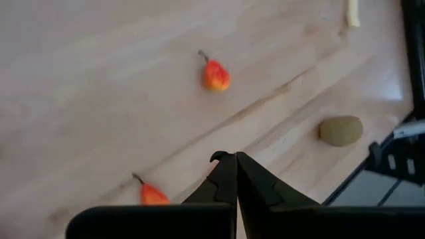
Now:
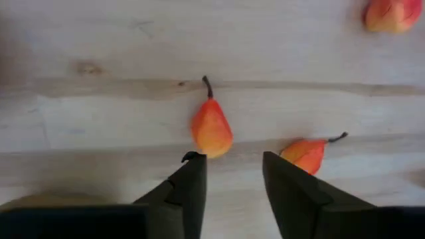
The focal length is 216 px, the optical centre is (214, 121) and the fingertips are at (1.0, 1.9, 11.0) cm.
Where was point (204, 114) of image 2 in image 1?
[145, 196]
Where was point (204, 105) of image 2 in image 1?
[142, 190]
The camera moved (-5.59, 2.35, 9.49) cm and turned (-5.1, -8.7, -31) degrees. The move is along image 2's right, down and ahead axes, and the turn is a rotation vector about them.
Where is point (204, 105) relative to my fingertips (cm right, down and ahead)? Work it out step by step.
Match in image 1: (142, 190)
Lens distortion: small
Without the rotation = (142, 190) rotated by (5.1, 8.7, 31) degrees = (158, 132)
Disparity in x = 158 - 204 = -46 px
Pixels from centre = 158 - 214 = -56 px
Depth = (focal length * move right - pixels from centre * move ahead) / disparity = (216 * (-5.59) - (-56) * 9.49) / (-46) = (-1207.44 - (-531.44)) / (-46) = -676 / (-46) = 14.7 cm
Right of the camera = (x - centre x) * depth / focal length = (204 - 214) * 14.7 / 216 = -0.7 cm
Down from the camera = (y - centre y) * depth / focal length = (105 - 121) * 14.7 / 216 = -1.1 cm
Offset = (right, down, depth) - fingertips = (-0.7, -1.1, 14.7) - (1.0, 1.9, 11.0) = (-1.7, -3.0, 3.7) cm
Would closing now pinch that exact spot? no
